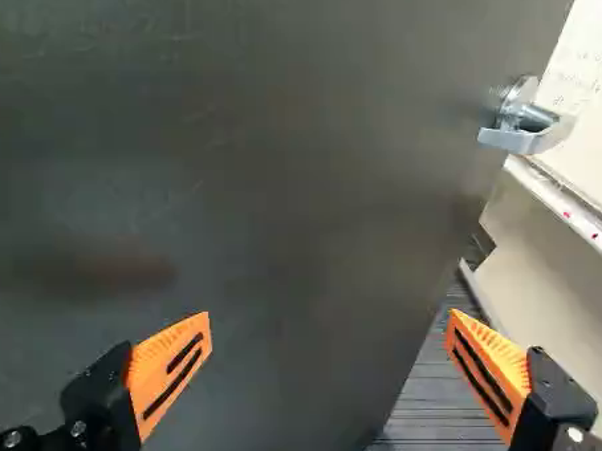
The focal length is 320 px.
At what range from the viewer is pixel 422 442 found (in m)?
0.945

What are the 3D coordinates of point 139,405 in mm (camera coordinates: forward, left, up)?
(122, 63, -71)

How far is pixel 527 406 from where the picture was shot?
102 mm

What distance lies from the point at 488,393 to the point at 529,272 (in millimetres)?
1381

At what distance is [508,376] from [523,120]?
36.1 cm

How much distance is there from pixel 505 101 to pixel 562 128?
7.1 cm

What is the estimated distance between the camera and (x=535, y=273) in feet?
3.874

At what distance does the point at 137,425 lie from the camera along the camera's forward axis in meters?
0.119

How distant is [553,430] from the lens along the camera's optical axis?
0.094 metres

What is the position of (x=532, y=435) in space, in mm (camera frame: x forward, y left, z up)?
(99, -81, -74)

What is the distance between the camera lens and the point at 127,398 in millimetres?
116

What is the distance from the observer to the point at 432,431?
97.2cm

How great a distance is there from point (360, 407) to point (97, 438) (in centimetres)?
68.2

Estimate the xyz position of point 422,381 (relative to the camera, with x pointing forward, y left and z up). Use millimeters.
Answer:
(1120, -458, -588)

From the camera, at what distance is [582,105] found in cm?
89.3

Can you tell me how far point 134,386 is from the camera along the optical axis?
12.0 cm
